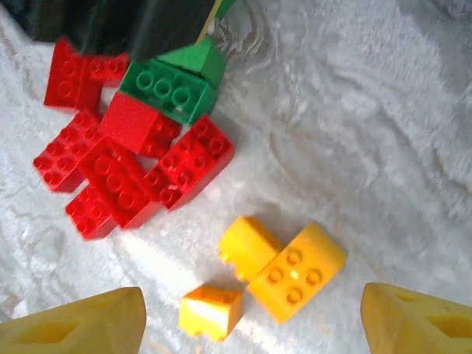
A box must be placed so both the yellow lego at (312,259) and the orange lego at (210,310) are to its right in the image. Which one should it sit just beside, the orange lego at (210,310) or the yellow lego at (312,259)? The orange lego.
If a gradient fades the image to black at its bottom edge, which of the green brick at (179,93) or the yellow lego at (312,259) would be dimmed more? The yellow lego.
For someone facing the camera, would it be right to tell them the yellow lego at (312,259) is on their right compared to the green lego at (201,58)? No.
